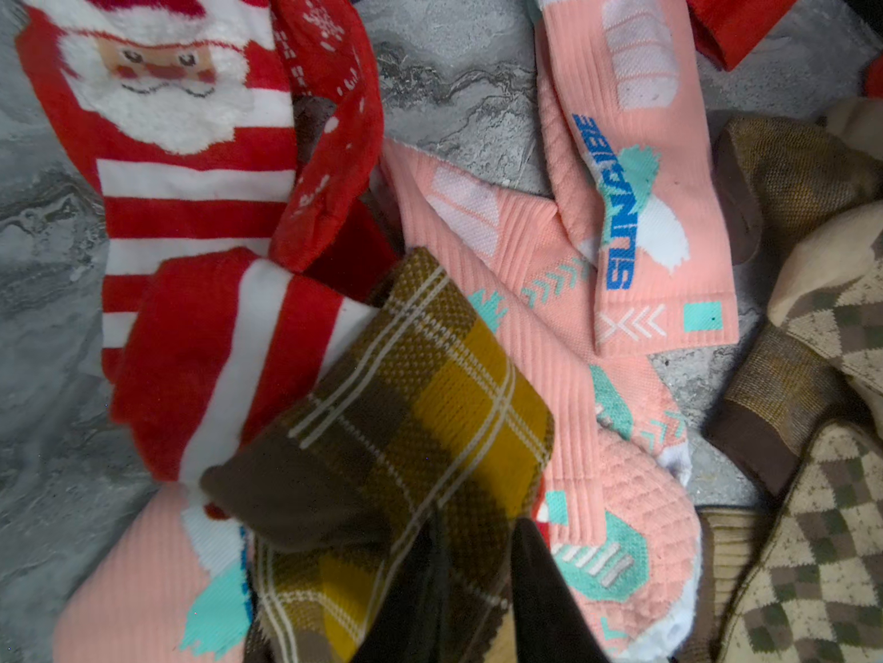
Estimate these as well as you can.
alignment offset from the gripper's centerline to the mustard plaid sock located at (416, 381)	left: 2cm, then up: 3cm
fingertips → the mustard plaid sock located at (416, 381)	4cm
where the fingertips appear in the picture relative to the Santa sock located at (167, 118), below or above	below
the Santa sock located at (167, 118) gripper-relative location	left: 13cm, then up: 9cm, then forward: 11cm
